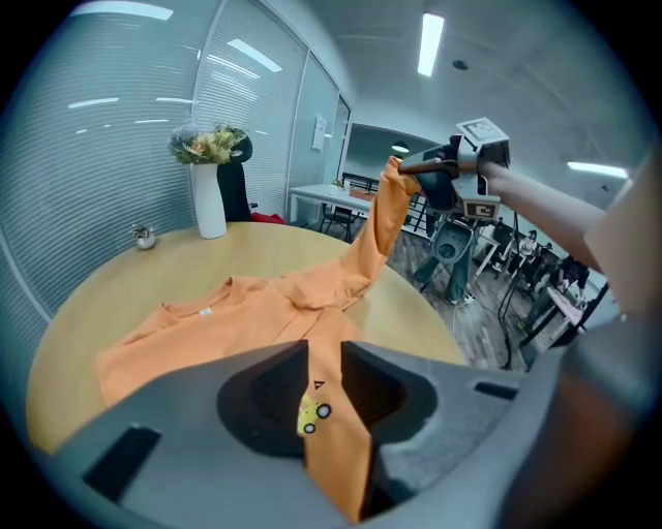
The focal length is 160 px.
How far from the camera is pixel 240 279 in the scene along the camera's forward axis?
264 mm

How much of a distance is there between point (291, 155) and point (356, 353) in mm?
1971

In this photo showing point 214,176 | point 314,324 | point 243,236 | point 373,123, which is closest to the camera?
point 314,324

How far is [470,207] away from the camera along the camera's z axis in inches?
6.77

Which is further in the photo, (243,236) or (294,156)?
(294,156)

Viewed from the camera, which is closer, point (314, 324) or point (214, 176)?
point (314, 324)

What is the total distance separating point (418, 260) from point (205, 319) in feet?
8.94

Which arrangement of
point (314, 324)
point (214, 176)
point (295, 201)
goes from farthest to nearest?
point (295, 201) → point (214, 176) → point (314, 324)

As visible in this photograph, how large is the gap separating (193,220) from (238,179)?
60.0 cm

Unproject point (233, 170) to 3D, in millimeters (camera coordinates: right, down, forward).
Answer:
(-380, -375, 514)

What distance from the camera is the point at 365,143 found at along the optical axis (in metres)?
3.18

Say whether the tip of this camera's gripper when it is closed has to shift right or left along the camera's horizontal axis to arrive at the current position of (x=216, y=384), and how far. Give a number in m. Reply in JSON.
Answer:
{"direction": "left", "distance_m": 0.052}

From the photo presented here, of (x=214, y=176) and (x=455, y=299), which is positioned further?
(x=455, y=299)

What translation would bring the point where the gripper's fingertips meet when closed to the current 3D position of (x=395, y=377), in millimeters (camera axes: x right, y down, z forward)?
(22, -2, -52)

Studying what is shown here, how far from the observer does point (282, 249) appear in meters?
0.46

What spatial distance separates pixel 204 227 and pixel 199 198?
3.70 inches

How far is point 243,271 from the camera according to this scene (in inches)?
13.52

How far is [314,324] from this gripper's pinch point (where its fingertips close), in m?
0.14

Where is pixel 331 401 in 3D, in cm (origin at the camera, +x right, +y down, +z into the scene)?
(0.4, 16.6, 15.3)

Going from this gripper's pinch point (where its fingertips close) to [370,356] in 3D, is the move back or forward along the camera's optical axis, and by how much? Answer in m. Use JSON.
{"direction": "back", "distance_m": 0.030}

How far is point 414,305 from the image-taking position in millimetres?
339

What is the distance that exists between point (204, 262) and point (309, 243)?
32.1 centimetres

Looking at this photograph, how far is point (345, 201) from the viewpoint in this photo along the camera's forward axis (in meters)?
1.33

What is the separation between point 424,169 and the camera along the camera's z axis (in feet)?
0.71

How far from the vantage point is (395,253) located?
7.898ft

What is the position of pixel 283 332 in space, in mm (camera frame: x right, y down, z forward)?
(-65, 101, 215)

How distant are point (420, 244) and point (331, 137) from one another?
2697 millimetres
